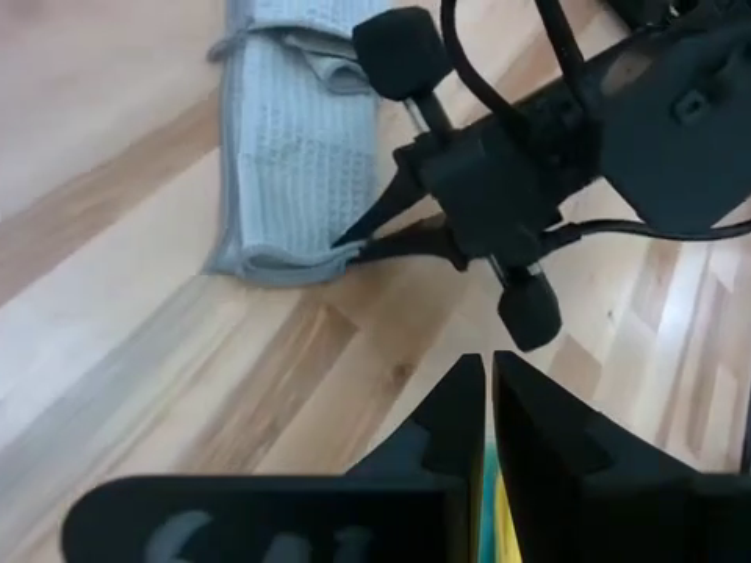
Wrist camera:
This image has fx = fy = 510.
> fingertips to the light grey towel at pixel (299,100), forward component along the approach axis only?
257 mm
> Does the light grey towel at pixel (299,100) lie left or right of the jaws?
left
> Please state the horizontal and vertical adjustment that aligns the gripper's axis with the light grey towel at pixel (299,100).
102 mm left, 57 mm up
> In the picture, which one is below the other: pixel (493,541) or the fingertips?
pixel (493,541)
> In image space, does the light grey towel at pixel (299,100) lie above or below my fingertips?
above
